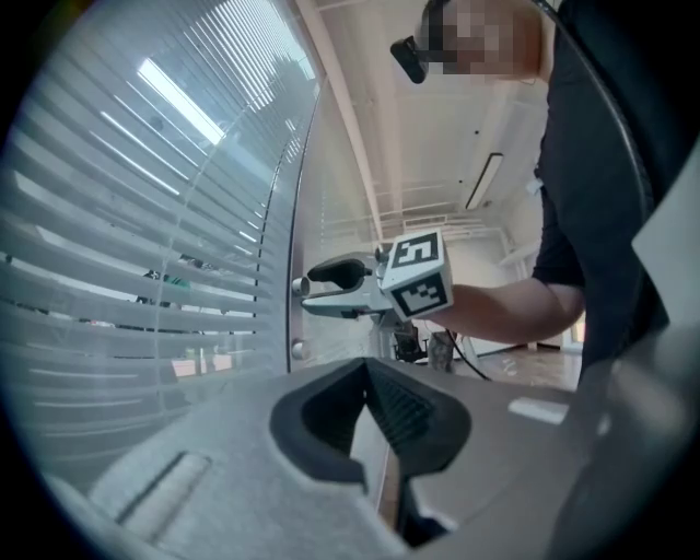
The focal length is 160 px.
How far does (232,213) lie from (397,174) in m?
3.045

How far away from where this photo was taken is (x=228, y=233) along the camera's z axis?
16.7cm

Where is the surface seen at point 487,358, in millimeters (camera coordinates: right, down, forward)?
(2779, 1685, 2696)

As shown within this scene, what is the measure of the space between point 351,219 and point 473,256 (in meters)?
3.697

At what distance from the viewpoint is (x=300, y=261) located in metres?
0.260

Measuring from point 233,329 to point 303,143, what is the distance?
1.448ft

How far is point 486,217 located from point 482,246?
0.689 m

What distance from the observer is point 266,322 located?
0.204 m

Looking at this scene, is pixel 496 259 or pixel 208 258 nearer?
pixel 208 258

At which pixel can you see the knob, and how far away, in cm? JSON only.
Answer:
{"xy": [298, 288], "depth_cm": 23.2}

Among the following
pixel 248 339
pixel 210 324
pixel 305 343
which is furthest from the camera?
pixel 305 343

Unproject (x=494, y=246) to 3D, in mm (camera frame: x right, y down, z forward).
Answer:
(3302, -732, 3156)

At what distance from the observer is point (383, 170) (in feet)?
8.111

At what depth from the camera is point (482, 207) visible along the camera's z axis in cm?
258.6

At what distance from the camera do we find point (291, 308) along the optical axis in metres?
0.226

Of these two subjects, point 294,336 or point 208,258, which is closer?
point 208,258

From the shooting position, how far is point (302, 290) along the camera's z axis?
0.769 feet

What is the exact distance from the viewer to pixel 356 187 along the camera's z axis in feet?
3.453
